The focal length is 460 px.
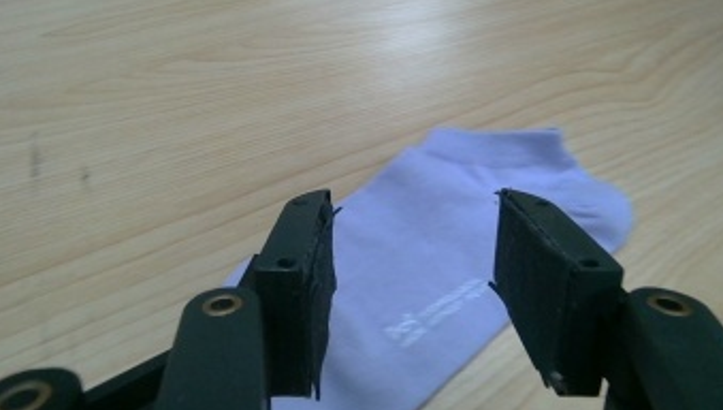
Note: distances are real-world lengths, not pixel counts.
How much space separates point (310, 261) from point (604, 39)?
10.88 inches

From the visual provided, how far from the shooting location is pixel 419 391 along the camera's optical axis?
15.6 centimetres

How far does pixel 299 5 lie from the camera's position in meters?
0.286

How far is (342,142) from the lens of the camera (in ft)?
0.731

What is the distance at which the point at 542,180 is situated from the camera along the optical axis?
20.9cm

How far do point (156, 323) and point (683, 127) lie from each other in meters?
0.265

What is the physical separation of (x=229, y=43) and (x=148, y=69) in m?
0.046

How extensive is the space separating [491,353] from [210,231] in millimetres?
120

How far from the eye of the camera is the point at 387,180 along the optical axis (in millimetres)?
198

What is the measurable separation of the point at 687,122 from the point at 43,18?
36.7 cm

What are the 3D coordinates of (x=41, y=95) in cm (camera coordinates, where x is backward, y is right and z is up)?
(-23.4, -16.3, 5.6)

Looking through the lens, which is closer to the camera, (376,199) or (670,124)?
(376,199)

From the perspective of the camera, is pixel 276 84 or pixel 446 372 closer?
pixel 446 372

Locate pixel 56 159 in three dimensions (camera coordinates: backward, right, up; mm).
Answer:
(-211, -140, 21)

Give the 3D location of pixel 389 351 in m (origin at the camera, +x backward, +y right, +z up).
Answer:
(-0.163, 0.010, -0.051)

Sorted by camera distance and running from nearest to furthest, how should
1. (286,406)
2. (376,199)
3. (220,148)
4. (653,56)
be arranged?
(286,406), (376,199), (220,148), (653,56)

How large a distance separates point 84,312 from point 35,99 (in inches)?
5.04

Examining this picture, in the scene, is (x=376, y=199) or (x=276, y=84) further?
(x=276, y=84)

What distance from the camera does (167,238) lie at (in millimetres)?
189

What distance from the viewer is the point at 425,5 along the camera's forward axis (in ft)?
0.955

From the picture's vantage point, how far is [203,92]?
0.238 metres

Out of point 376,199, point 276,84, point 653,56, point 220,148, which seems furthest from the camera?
point 653,56

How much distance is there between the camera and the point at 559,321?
0.074 m
